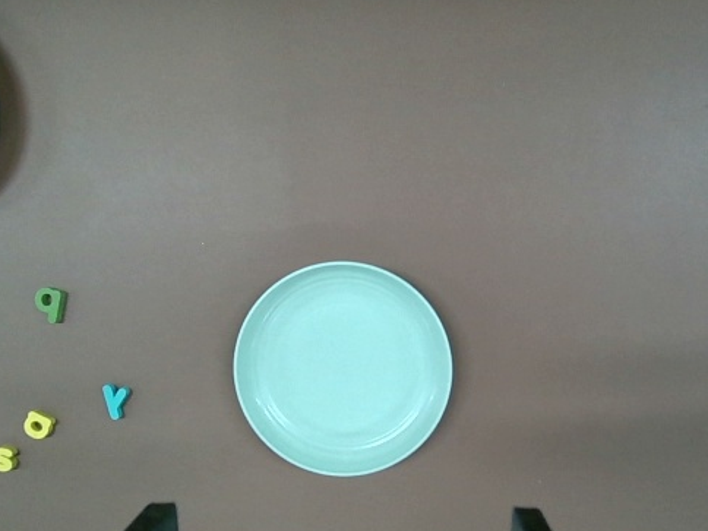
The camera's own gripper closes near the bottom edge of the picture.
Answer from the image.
The off-center distance of the blue plate at (343, 354) from the gripper centerline is 3cm left.
The fingertips would come level with the blue plate at (343, 354) after a forward move of 37cm.
